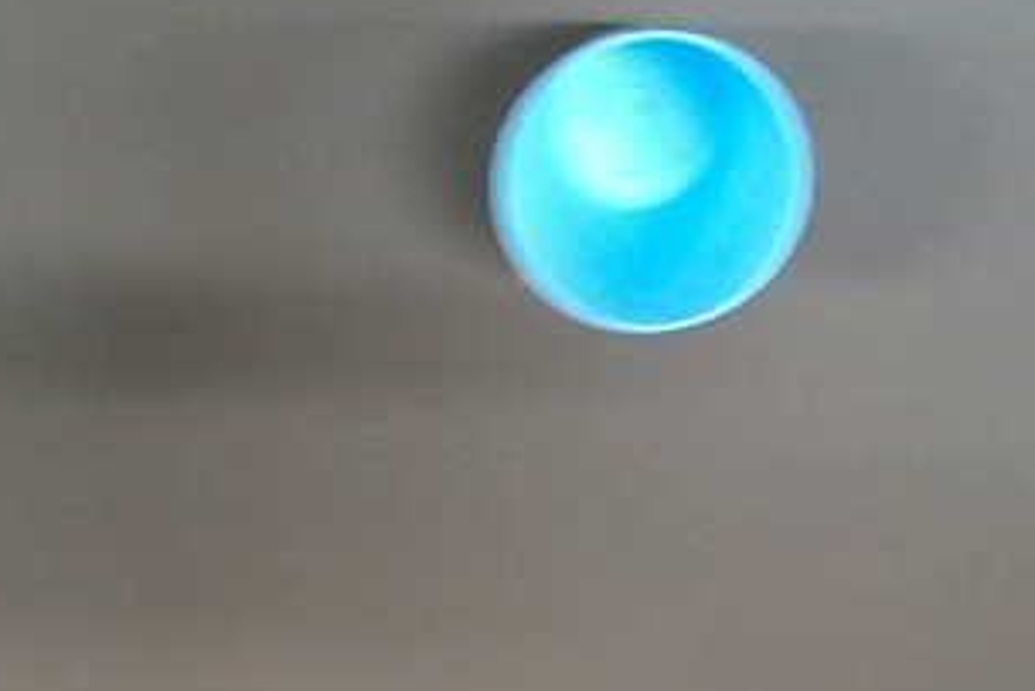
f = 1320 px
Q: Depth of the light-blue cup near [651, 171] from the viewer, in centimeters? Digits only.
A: 40.6
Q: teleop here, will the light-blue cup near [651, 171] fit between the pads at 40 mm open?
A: no
